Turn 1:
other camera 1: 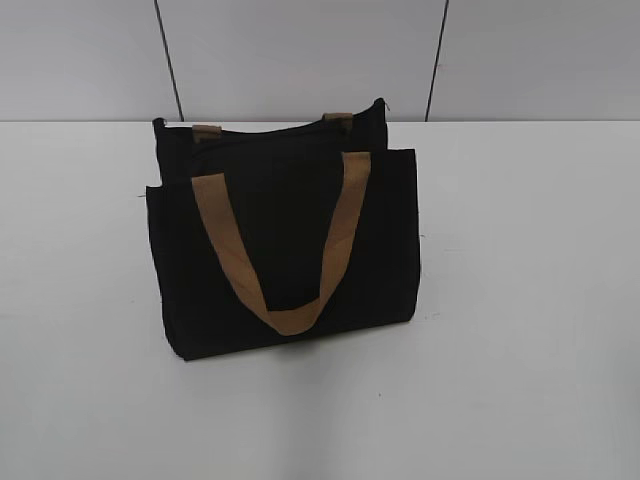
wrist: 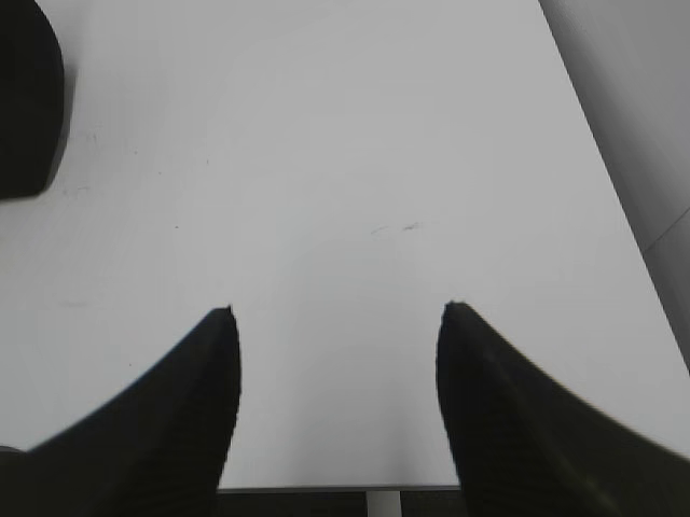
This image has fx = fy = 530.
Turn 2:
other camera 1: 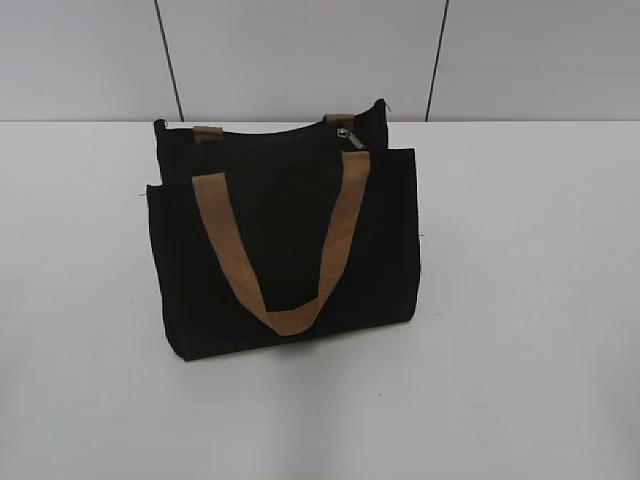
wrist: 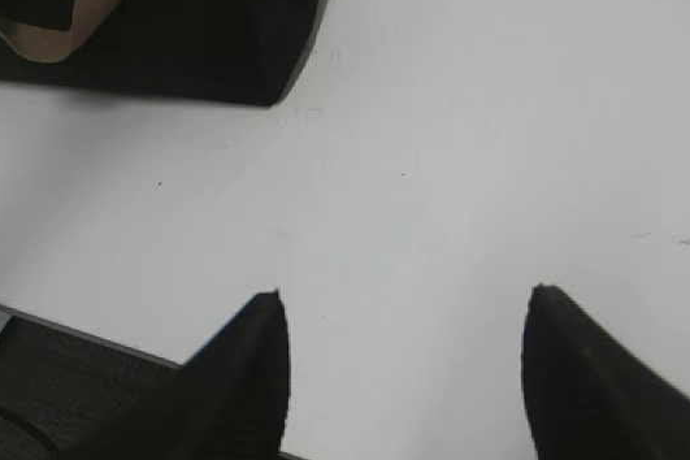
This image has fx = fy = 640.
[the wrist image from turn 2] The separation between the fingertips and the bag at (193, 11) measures 332 mm.
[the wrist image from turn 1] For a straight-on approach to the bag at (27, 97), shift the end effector 213 mm to the left and 10 mm up.
